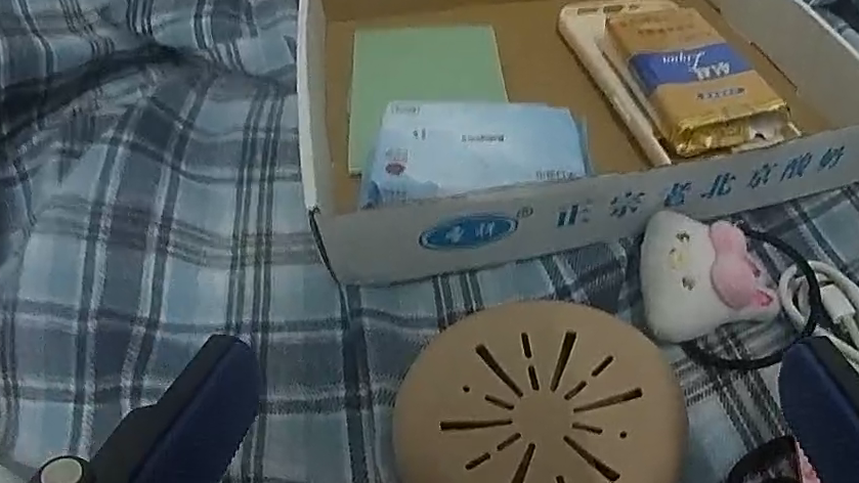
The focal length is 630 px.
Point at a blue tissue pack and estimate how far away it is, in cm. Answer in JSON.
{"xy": [432, 148], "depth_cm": 21.6}
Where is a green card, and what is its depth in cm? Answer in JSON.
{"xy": [398, 61], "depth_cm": 28.4}
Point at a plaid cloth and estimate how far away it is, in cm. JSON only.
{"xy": [97, 209], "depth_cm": 20.0}
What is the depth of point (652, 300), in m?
0.187
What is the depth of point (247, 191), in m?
0.242
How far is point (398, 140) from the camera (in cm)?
21.7
